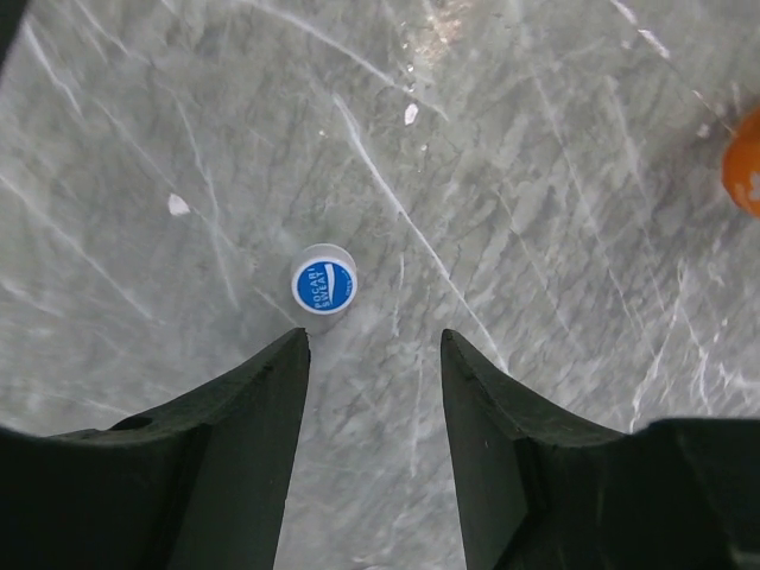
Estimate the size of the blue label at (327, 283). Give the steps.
True size ≈ 2.4 cm
Opposite edges: (302, 301), (347, 271)
Size in pixels = sqrt((347 - 302)^2 + (301 - 271)^2) = 54 px
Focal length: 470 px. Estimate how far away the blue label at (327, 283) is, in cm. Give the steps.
Distance = focal length * true size / size in pixels = 470 * 2.4 / 54 = 20.9 cm
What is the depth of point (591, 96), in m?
0.205
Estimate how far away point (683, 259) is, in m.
0.250
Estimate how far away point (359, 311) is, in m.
0.234
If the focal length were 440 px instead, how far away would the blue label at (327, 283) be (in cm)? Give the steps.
Distance = focal length * true size / size in pixels = 440 * 2.4 / 54 = 19.6 cm
